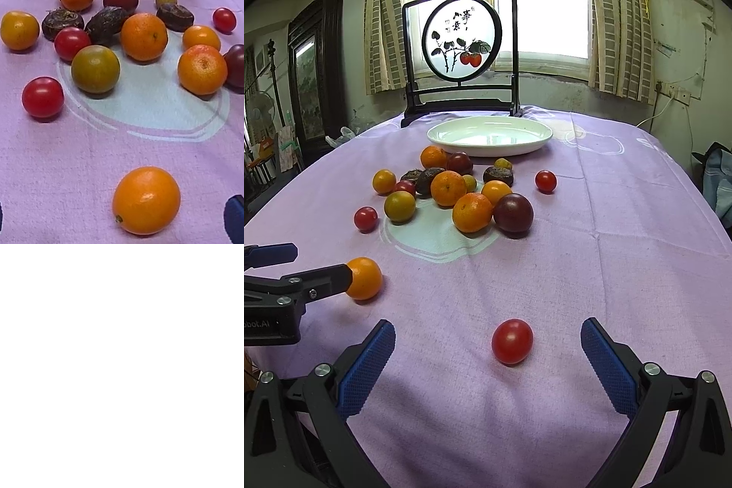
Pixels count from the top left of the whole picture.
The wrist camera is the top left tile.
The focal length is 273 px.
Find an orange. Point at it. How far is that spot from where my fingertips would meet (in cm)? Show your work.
Where the fingertips would meet: at (111, 194), depth ≈ 13.1 cm
Orange: at (146, 200), depth ≈ 13.3 cm
Ahead = object depth - fingertip depth = 13.3 - 13.1 = 0.2 cm
Right of the fingertips ≈ 1.7 cm
Down from the fingertips ≈ 0.4 cm
Total distance = √(ahead² + right² + down²) = √(0.2² + 1.7² + 0.4²) = 1.8 cm
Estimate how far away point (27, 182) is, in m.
0.164
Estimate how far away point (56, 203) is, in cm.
15.8
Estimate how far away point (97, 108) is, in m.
0.205
